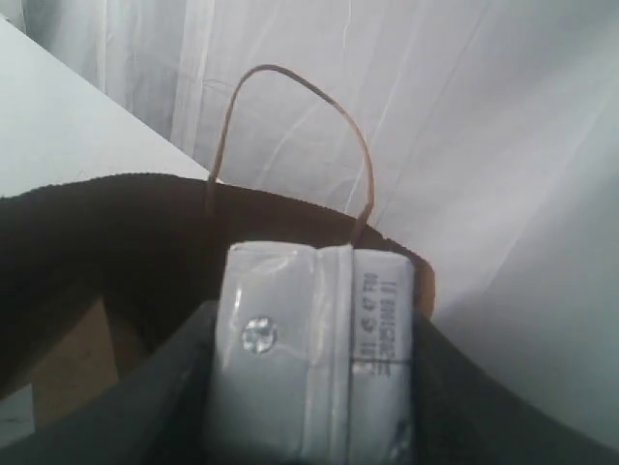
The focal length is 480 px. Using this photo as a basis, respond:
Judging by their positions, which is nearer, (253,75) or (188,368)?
(188,368)

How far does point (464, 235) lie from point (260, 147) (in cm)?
33.7

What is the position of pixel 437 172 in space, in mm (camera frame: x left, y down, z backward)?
(-159, -48, -587)

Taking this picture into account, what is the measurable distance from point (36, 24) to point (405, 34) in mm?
857

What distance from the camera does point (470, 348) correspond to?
2.047 feet

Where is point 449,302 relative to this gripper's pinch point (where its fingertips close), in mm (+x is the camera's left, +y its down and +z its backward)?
(-184, 87, -502)

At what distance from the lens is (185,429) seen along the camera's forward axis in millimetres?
66

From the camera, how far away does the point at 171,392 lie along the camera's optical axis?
7.6 centimetres

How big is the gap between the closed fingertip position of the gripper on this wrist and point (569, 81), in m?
0.47

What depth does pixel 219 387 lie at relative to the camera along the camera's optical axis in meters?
0.09

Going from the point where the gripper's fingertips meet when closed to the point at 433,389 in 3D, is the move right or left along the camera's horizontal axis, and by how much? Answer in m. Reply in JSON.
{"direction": "right", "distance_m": 0.022}

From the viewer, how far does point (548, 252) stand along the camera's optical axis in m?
0.53

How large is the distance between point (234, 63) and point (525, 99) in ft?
1.40

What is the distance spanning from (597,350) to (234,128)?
577mm

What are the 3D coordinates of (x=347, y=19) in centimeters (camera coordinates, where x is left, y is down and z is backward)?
(-4.9, -24.1, -60.4)

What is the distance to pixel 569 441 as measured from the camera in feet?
0.21

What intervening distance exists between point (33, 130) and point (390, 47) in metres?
0.48

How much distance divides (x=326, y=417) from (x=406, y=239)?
0.57m

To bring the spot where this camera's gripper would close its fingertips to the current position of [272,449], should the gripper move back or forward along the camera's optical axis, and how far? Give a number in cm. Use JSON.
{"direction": "back", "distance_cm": 4.1}

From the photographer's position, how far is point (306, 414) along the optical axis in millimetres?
79

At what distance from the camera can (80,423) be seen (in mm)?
67

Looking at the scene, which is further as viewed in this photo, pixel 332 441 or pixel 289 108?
pixel 289 108

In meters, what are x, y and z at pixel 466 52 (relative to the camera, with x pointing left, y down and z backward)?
(-0.174, -0.175, -0.530)

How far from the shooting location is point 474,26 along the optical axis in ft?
1.70

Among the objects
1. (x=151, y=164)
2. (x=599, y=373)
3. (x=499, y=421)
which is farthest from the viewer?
(x=151, y=164)

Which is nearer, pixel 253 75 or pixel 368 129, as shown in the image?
pixel 368 129

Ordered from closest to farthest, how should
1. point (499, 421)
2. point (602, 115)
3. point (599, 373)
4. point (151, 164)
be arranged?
1. point (499, 421)
2. point (602, 115)
3. point (599, 373)
4. point (151, 164)
